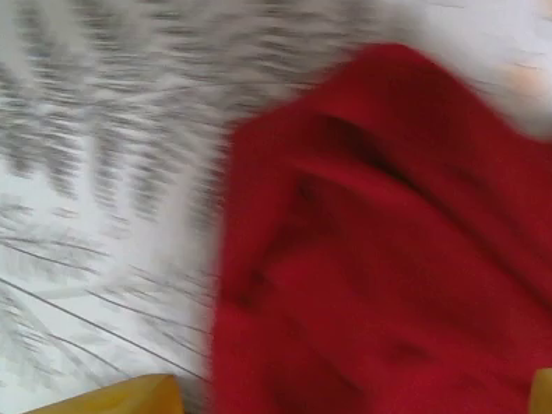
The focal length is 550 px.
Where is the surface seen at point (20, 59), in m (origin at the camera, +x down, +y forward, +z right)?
(-0.046, 0.179, -0.079)

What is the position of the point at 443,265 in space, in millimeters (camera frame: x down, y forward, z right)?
(20, 181, 57)

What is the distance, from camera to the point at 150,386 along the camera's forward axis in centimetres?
8.8

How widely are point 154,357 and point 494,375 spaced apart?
11.9 centimetres

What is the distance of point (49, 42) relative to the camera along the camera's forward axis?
0.18 meters

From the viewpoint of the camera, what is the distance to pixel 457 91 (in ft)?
0.58

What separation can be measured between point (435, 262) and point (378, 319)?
0.03m

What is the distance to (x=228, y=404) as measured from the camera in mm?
187

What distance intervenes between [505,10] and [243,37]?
0.09 meters

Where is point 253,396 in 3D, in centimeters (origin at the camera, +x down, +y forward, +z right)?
(6.4, 18.7, -0.7)

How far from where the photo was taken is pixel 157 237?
187mm

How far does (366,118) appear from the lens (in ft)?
0.58

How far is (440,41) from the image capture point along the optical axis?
0.18 meters

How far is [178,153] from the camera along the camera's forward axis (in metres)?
0.18

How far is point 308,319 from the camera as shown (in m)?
0.19

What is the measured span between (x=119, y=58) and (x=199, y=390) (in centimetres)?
11.4

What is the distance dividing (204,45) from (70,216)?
0.231 feet
